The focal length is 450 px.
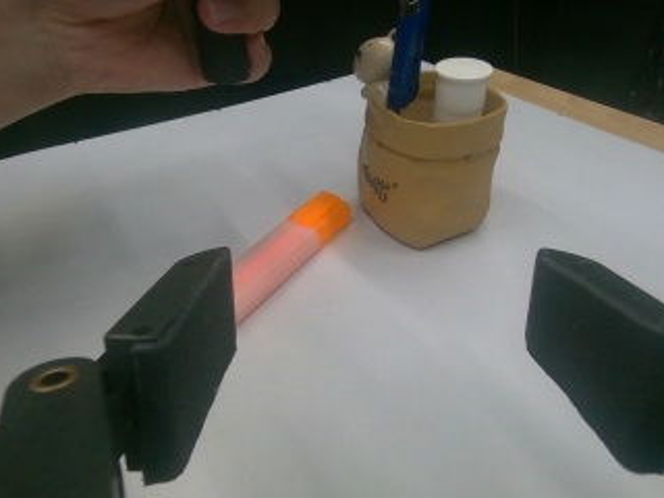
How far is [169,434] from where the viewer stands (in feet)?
0.222

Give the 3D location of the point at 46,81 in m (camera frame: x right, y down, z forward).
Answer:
(-0.125, -0.073, 0.197)

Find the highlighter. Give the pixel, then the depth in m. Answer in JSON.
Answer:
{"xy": [293, 250], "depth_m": 0.247}

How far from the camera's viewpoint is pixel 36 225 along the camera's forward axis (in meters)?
0.294

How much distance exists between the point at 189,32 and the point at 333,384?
0.176m

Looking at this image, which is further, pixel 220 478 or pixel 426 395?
pixel 426 395

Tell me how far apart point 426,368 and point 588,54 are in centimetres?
147.8

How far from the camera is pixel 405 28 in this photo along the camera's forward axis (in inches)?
8.49

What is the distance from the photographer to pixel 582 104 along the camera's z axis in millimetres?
466

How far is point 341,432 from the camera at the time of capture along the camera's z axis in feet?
0.582

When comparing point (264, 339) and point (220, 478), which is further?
point (264, 339)

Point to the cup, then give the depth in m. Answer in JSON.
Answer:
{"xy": [426, 177], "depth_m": 0.232}

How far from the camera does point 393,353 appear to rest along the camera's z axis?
20.6cm

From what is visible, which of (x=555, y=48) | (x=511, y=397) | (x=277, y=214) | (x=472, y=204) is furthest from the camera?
(x=555, y=48)

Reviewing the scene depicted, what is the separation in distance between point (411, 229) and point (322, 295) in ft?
0.207

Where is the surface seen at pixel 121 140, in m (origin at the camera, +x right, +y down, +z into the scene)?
(-0.183, -0.095, 0.391)

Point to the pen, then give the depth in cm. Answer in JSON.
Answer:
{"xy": [407, 48], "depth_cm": 21.9}

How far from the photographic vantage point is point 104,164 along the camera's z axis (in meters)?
0.355

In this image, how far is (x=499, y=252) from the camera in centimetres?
26.0

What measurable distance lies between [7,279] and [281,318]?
162 mm
